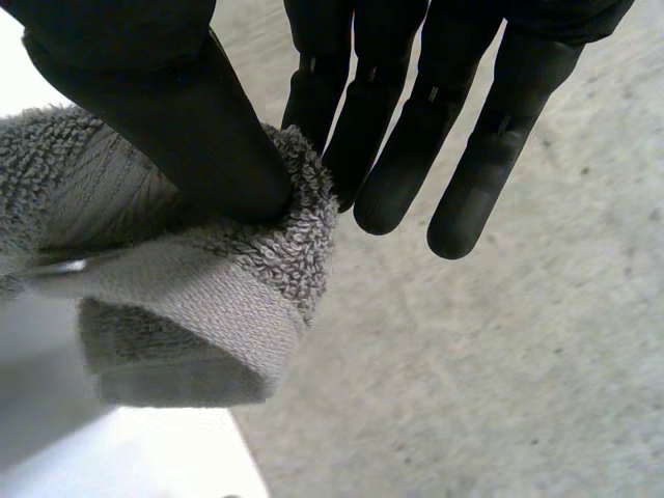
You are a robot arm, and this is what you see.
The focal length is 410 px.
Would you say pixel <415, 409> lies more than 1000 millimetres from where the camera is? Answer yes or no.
no

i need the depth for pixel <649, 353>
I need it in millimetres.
about 544 millimetres

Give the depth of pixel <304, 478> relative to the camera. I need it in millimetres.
about 599 millimetres

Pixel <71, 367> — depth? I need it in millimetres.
about 361 millimetres

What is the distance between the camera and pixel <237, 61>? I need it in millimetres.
about 575 millimetres

